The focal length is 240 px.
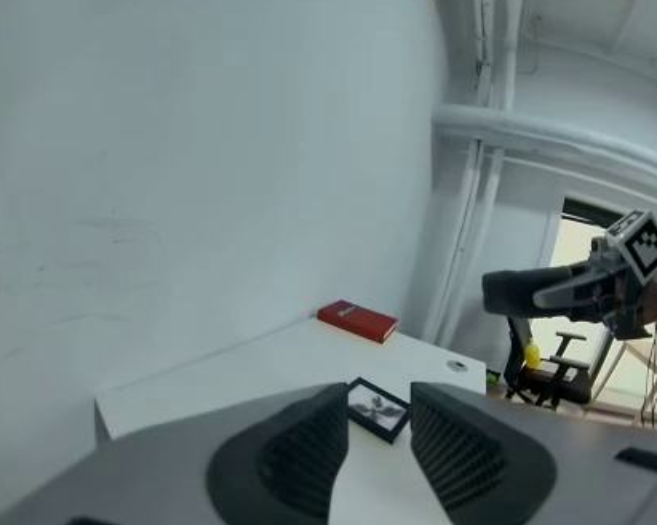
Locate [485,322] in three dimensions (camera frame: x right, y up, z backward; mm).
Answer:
(1322, -520, -1740)

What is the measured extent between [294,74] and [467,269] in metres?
1.693

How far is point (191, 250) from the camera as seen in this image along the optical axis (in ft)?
1.506

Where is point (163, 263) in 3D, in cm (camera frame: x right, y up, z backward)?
(-30.4, 0.0, -41.8)

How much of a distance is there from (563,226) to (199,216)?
2.545m

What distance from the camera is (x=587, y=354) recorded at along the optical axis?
1.330 meters

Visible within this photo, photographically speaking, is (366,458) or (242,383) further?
(242,383)

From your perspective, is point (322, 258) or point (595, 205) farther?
point (595, 205)

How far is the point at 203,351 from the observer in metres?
0.525

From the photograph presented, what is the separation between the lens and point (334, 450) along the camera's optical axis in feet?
0.280

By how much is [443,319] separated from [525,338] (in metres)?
0.670

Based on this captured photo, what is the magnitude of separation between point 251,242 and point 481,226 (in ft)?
5.499

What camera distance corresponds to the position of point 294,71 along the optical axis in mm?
516

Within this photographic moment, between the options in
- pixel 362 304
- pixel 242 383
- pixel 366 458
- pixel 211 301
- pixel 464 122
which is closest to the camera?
pixel 366 458

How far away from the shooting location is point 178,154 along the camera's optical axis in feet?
1.270

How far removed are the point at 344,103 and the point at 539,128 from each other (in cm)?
137.8

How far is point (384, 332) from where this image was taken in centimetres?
74.6

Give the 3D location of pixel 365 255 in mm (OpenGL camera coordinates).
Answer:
(170, 34, -1112)

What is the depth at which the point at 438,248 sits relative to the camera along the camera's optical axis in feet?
6.155

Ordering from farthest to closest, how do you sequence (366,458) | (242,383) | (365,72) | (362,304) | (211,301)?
(362,304) > (365,72) > (211,301) > (242,383) > (366,458)

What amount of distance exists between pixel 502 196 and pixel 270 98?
1938mm

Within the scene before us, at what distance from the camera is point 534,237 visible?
1.516 m
